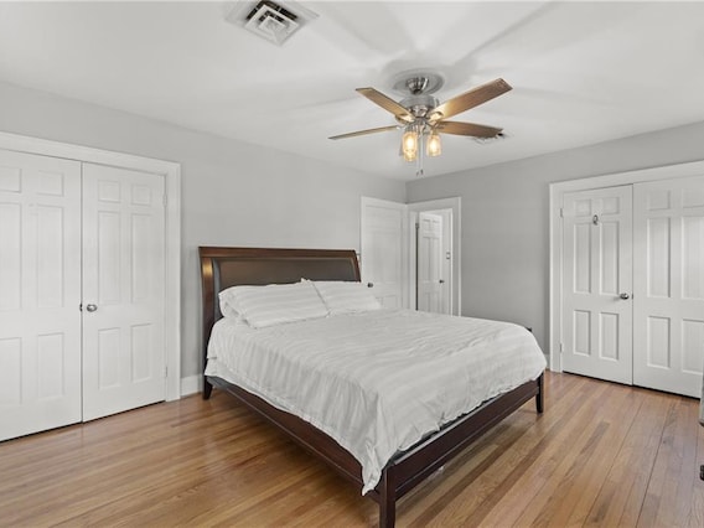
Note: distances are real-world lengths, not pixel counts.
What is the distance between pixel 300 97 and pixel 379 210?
2.75 m

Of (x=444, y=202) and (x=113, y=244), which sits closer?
(x=113, y=244)

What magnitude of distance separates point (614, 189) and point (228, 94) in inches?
153

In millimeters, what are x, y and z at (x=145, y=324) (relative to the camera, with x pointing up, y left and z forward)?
(-539, 1850, 3160)

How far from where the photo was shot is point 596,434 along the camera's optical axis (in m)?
2.67

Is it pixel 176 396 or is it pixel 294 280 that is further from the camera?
pixel 294 280

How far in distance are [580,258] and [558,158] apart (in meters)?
1.19

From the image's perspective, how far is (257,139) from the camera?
148 inches

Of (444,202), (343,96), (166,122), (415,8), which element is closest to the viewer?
(415,8)

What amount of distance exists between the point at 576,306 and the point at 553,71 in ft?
8.94

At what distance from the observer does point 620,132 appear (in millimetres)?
3576

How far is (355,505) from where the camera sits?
1.91m

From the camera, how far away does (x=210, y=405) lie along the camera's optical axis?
10.5 ft

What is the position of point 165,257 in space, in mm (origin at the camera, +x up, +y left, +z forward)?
(62, 1715, 3245)

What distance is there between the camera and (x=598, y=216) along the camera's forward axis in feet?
12.8

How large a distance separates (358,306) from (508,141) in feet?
7.82

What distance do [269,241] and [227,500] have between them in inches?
104

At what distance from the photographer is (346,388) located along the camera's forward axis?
6.00 feet

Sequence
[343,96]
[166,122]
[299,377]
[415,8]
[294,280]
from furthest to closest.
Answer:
[294,280], [166,122], [343,96], [299,377], [415,8]

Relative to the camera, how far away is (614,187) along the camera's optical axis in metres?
3.80

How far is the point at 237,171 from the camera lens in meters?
3.78

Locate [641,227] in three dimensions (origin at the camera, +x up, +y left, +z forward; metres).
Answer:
(0.37, -2.90, 3.63)

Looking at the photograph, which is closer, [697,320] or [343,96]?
[343,96]
